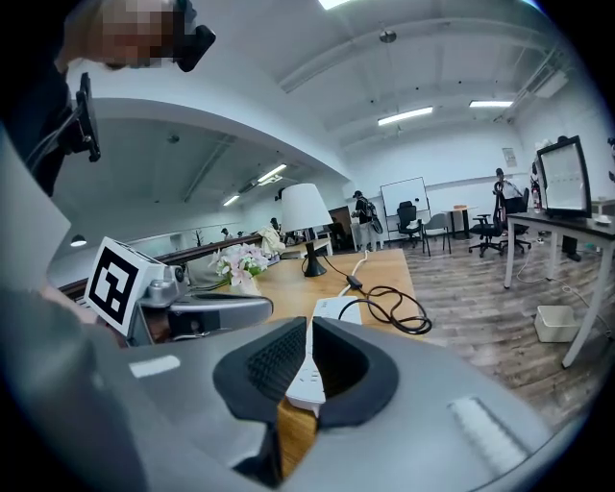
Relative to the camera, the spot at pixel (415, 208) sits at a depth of 10 feet.
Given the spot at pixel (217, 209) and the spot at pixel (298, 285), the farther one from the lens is the spot at pixel (217, 209).
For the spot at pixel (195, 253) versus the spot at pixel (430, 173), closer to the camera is the spot at pixel (195, 253).
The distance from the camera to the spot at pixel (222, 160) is 11 feet.
